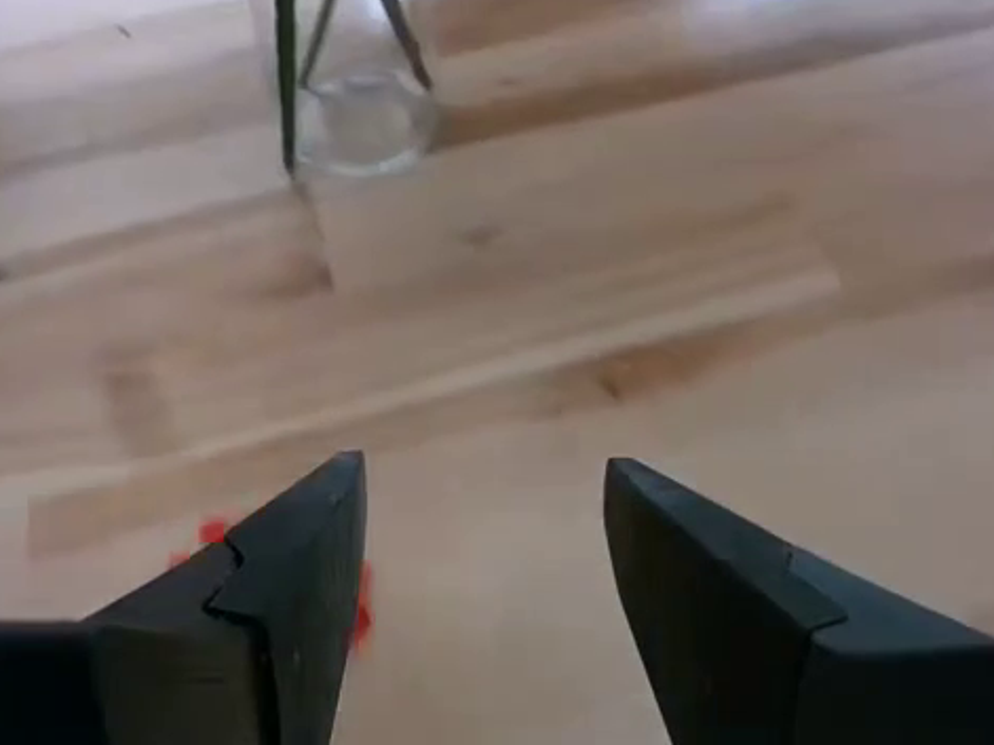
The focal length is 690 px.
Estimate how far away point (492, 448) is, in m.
0.193
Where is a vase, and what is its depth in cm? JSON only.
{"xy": [345, 36], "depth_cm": 26.1}
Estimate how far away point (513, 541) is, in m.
0.182
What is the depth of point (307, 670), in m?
0.073
